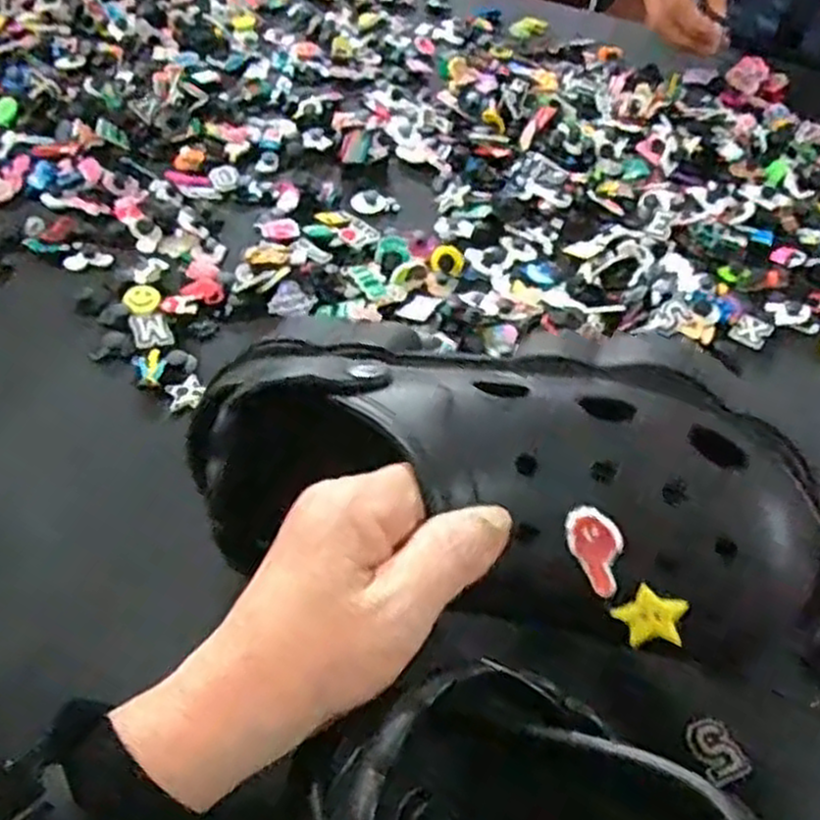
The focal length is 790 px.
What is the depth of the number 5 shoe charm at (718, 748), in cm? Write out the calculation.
Opposite edges: (695, 719), (737, 782)
Physical span ≈ 3.3 cm
Apparent span = √((737 − 695)² + (782 − 719)²) = 76 px
Depth = focal length × physical span ÷ apparent span = 790 × 3.3 ÷ 76 = 34.3 cm
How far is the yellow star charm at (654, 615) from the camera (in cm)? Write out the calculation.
Opposite edges: (609, 610), (688, 609)
Physical span ≈ 2.9 cm
Apparent span = √((688 − 609)² + (610 − 609)²) = 79 px
Depth = focal length × physical span ÷ apparent span = 790 × 2.9 ÷ 79 = 29.0 cm
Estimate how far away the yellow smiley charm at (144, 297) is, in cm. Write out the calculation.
Opposite edges: (122, 299), (161, 299)
Physical span ≈ 2.4 cm
Apparent span = 161 − 122 = 39 px
Depth = focal length × physical span ÷ apparent span = 790 × 2.4 ÷ 39 = 48.6 cm
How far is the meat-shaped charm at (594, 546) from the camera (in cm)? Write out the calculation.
Opposite edges: (568, 513), (616, 592)
Physical span ≈ 3.3 cm
Apparent span = √((616 − 568)² + (592 − 513)²) = 92 px
Depth = focal length × physical span ÷ apparent span = 790 × 3.3 ÷ 92 = 28.3 cm
